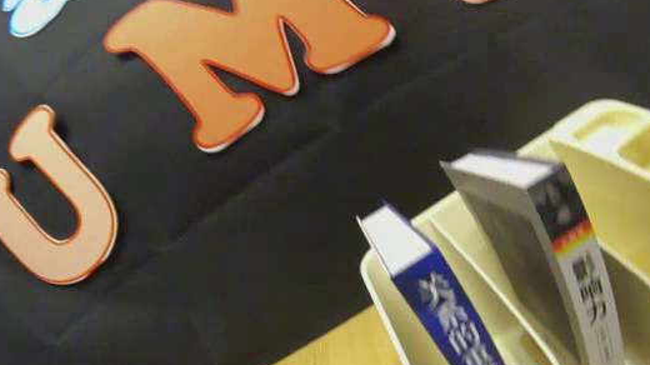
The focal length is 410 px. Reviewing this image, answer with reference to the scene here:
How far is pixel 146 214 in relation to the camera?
643 millimetres

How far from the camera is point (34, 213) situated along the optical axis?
626 mm

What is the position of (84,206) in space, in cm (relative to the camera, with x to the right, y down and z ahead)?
(-43.0, 2.6, 63.2)

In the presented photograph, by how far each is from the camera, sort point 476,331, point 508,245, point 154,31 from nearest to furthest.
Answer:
point 476,331 < point 508,245 < point 154,31

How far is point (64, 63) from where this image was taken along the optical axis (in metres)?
0.60

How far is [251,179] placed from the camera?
65.1 cm

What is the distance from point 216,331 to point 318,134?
0.45 metres

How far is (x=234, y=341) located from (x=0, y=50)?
2.798 ft

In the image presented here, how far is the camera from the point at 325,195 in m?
0.67

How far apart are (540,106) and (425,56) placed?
0.21 metres

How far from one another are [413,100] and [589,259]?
49.6 centimetres

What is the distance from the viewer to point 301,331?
0.69 m

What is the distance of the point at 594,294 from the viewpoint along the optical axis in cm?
21.6

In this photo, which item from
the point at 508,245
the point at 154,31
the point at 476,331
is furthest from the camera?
the point at 154,31

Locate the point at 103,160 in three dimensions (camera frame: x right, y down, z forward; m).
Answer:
(-0.378, -0.065, 0.626)

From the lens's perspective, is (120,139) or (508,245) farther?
(120,139)

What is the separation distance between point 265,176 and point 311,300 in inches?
10.44

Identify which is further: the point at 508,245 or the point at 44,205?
the point at 44,205

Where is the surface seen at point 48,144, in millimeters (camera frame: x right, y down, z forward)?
(-494, -117, 614)

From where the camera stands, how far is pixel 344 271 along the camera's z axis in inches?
27.11

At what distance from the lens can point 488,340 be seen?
0.686ft

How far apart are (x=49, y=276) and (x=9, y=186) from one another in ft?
0.75

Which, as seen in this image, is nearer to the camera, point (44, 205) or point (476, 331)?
point (476, 331)
